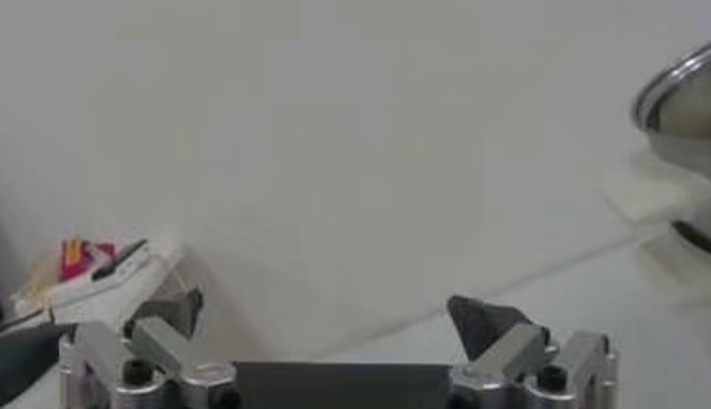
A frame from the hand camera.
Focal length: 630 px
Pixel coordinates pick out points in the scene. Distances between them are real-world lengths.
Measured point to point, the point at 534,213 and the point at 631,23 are 8.8in apart.
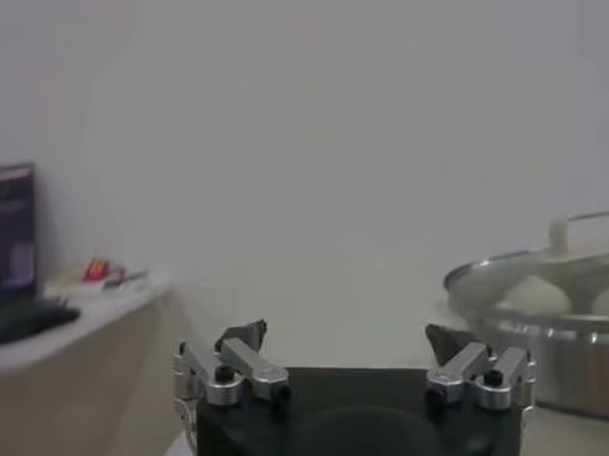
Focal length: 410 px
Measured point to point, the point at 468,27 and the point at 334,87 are 9.6in apart.
